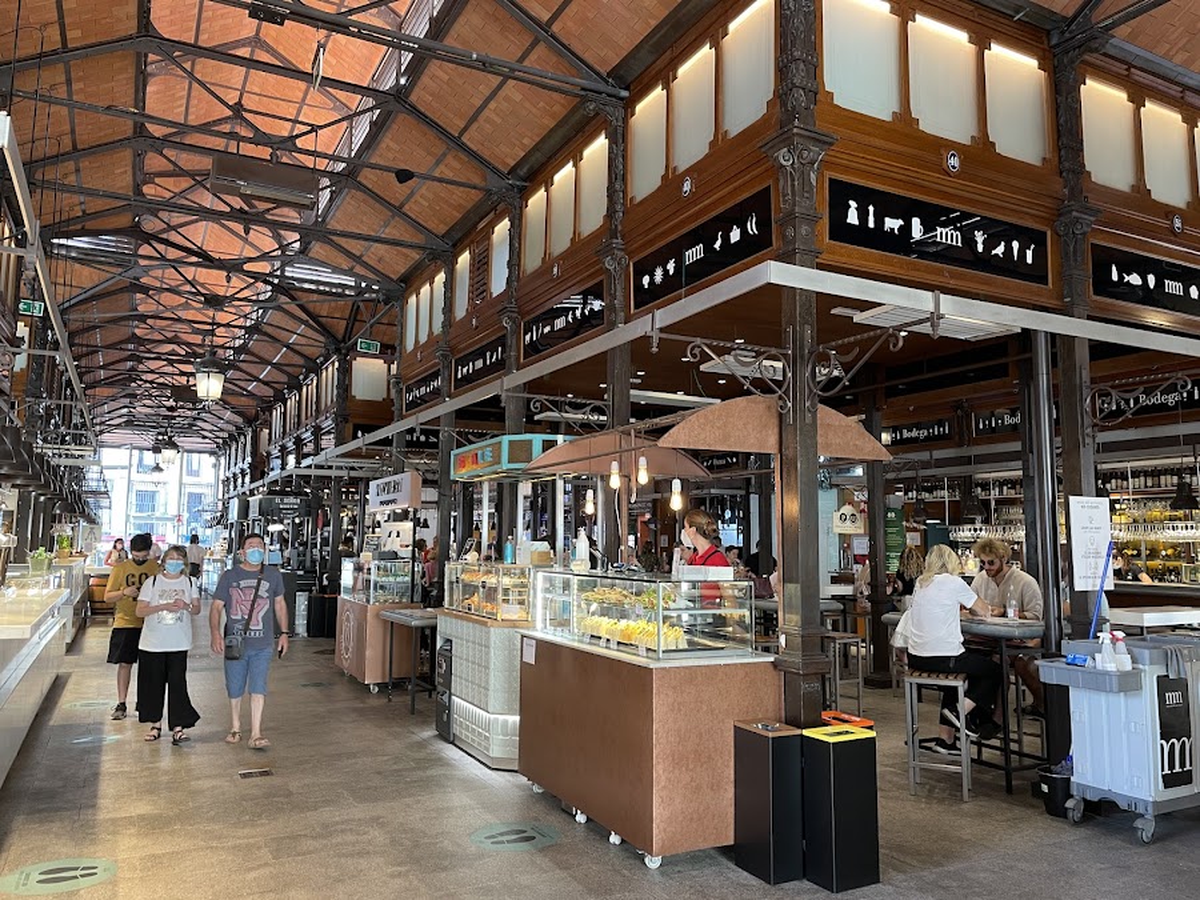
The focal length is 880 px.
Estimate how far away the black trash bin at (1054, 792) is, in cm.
577.0
